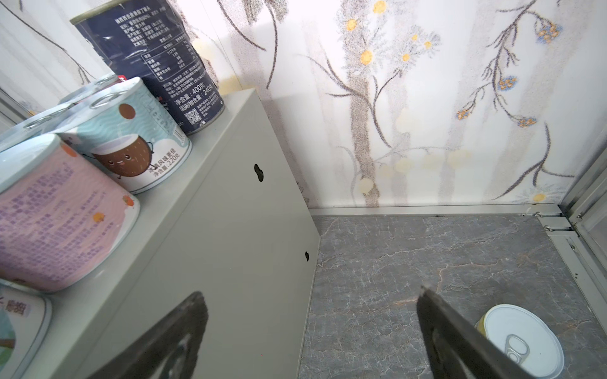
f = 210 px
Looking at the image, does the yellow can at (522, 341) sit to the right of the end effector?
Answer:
yes
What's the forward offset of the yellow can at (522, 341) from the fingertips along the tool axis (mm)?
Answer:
92 millimeters
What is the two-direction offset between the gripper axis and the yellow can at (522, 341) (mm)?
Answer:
right 268 millimeters, down 203 millimeters
